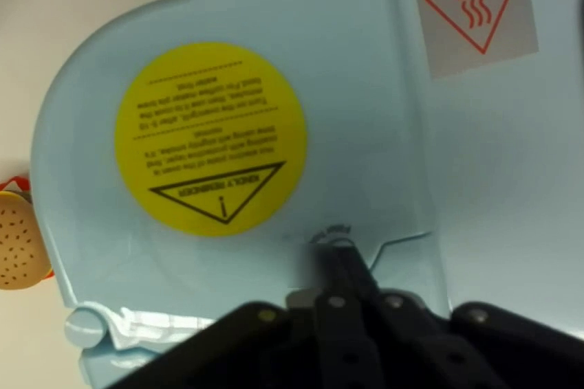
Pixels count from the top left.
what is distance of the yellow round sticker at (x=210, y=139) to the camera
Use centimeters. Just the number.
16.9

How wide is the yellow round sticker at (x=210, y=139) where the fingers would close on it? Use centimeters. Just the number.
6.5

